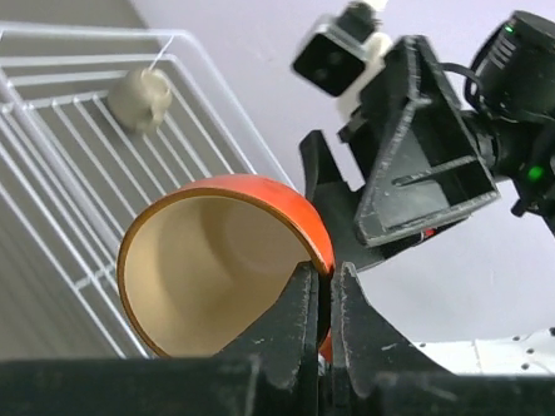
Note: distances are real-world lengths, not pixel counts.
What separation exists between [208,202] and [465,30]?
0.64 metres

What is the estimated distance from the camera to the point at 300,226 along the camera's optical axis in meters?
0.14

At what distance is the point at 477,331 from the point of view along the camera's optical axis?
807 millimetres

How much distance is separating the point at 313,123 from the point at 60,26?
38.5 cm

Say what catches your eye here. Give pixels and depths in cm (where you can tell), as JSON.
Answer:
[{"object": "beige mug", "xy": [142, 98], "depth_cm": 60.4}, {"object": "large orange mug", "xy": [216, 272], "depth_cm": 17.2}, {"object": "white wire dish rack", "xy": [51, 148]}]

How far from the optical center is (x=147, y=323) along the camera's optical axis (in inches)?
6.09

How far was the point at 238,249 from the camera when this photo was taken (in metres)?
0.17

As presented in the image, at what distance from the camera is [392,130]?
0.24 metres

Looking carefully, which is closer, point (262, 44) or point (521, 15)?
point (521, 15)

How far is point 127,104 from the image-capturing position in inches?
24.07

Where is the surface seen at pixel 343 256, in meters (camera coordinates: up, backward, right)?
(-0.029, -0.293, 0.040)

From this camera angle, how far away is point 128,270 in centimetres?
15.0

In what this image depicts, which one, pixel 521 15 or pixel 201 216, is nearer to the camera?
pixel 201 216

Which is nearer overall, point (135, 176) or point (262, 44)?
point (135, 176)

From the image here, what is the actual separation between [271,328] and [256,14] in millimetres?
779

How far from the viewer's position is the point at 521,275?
0.75 meters

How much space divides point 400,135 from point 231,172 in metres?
0.57

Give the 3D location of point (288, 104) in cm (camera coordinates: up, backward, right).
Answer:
(17.2, -81.7, 2.0)
